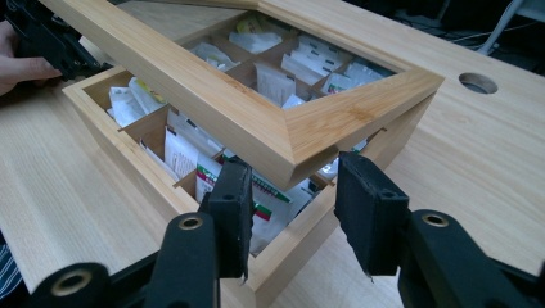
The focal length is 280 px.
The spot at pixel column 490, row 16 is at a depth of 186.4 cm.
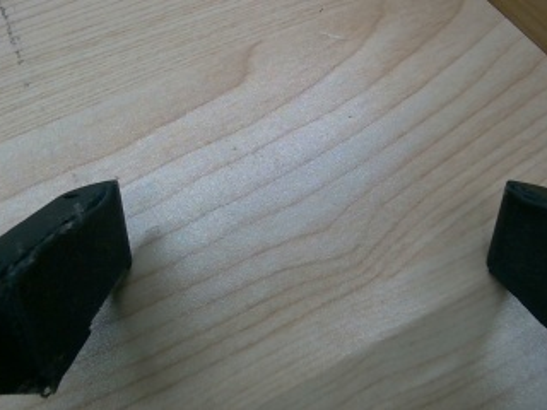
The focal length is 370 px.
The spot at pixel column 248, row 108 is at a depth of 11.2 cm.
